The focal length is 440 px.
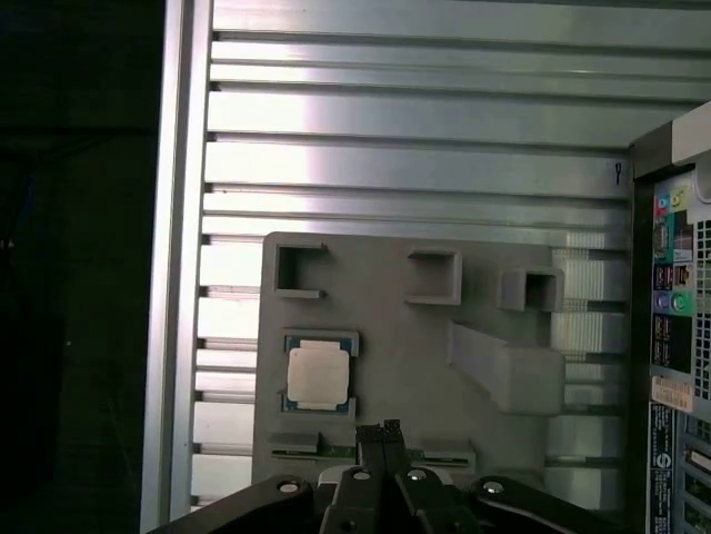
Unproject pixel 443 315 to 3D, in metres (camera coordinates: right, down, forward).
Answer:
(0.068, 0.033, 0.330)

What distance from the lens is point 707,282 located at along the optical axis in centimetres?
26.9

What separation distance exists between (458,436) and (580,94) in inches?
11.00

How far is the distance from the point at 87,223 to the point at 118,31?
52.3cm

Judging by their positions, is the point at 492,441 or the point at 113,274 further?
the point at 113,274

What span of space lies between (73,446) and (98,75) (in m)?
0.999

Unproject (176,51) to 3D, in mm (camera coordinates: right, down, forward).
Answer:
(-138, -171, 340)

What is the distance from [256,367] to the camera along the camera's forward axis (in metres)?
0.336

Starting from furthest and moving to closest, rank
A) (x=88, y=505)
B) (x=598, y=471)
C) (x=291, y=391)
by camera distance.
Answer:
(x=88, y=505), (x=598, y=471), (x=291, y=391)

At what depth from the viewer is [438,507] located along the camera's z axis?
0.312 feet

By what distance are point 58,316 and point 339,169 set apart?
1.167 metres

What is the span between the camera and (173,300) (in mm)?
339

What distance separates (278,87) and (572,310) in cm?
28.6

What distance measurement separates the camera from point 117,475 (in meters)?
1.167

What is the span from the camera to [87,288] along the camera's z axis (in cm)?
118.2

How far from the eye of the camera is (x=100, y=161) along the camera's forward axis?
1.186 m

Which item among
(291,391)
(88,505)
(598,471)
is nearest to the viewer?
(291,391)

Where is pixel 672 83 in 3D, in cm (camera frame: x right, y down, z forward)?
(24.9, -14.6, 34.0)

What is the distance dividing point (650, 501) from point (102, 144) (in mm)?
1349

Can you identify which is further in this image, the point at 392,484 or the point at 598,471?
the point at 598,471

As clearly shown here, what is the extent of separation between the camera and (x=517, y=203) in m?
0.339

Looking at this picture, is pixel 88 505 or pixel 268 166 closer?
pixel 268 166

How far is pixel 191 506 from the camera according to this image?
333mm
